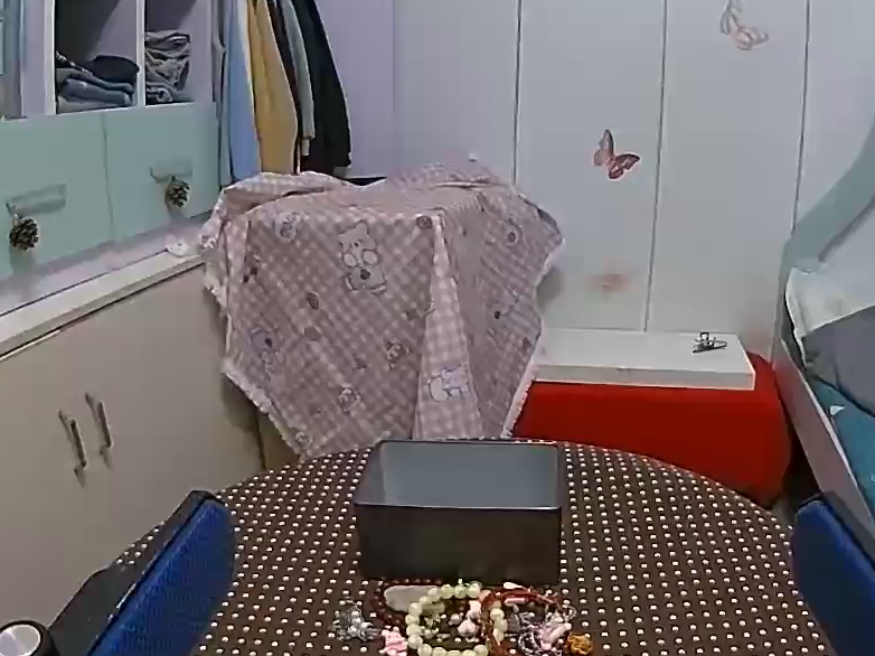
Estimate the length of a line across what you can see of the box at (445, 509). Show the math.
True span ≈ 14.0 cm
Endpoints: (353, 506), (561, 514)
Span in pixels = √((561 − 353)² + (514 − 506)²) = 208 px
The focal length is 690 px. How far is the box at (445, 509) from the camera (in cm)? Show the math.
Depth = focal length × true span ÷ span in pixels = 690 × 14.0 ÷ 208 = 46.4 cm
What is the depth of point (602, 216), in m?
1.877
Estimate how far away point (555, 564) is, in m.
0.456
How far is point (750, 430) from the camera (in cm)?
160.5
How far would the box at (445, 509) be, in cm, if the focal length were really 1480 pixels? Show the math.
Depth = focal length × true span ÷ span in pixels = 1480 × 14.0 ÷ 208 = 99.6 cm
